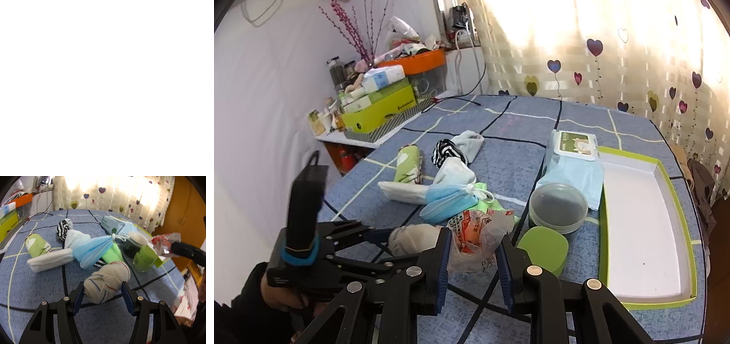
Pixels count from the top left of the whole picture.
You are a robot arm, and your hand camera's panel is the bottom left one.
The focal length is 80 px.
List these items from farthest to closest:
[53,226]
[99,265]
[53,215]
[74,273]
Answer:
[53,215] > [53,226] > [99,265] > [74,273]

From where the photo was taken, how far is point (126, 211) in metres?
0.684

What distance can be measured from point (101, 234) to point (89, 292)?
22.9 centimetres

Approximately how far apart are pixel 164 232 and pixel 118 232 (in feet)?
3.358

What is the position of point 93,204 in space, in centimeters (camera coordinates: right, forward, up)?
(-7.7, 56.5, 51.9)

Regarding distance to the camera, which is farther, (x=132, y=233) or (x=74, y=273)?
(x=132, y=233)

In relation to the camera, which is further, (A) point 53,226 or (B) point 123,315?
(A) point 53,226

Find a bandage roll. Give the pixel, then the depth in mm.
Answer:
(108,280), 103 mm

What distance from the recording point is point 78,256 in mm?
148

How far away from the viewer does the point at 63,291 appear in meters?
0.126

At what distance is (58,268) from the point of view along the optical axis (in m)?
0.153

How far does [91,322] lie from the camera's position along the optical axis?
0.333 feet

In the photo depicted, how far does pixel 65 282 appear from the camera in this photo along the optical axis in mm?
138

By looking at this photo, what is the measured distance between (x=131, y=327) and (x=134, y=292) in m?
0.084

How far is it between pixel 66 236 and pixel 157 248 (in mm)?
202

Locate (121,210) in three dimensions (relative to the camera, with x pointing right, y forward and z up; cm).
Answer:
(20.0, 68.9, 54.5)

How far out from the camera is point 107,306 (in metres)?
0.127

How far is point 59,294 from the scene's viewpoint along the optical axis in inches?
4.73
